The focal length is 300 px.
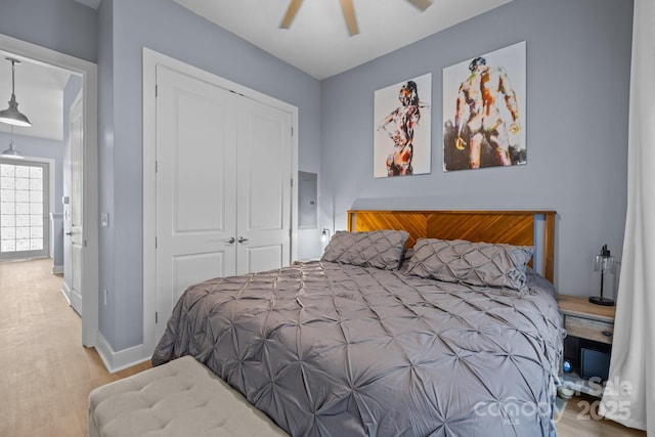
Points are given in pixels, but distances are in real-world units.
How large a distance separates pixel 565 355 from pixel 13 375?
158 inches

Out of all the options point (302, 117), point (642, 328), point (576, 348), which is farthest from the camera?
point (302, 117)

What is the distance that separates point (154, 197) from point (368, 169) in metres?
2.23

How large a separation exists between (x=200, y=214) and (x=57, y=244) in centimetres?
488

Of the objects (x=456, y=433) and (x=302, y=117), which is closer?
(x=456, y=433)

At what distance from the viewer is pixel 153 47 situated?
242cm

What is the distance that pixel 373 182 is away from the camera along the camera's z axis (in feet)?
11.4

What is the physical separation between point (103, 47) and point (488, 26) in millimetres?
3249

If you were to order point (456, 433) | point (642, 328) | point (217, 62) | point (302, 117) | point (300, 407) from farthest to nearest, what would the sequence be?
1. point (302, 117)
2. point (217, 62)
3. point (642, 328)
4. point (300, 407)
5. point (456, 433)

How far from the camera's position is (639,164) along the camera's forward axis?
1.68 metres

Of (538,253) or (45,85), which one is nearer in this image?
(538,253)

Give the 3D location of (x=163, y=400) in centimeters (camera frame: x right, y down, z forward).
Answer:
(-63, 70, 115)

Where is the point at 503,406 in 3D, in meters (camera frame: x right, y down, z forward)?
(0.51, 0.55, 0.86)

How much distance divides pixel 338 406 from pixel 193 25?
10.4 feet

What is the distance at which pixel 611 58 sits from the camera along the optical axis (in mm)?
2059

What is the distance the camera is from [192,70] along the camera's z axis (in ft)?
8.70

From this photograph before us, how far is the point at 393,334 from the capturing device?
116 centimetres

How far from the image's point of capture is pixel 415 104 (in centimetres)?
307

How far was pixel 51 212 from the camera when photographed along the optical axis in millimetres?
6684

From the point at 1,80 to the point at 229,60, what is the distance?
3247 mm

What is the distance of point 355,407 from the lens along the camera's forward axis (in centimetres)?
89

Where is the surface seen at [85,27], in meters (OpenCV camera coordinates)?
(-2.03, -1.60, 2.48)

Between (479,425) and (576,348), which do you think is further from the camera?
(576,348)
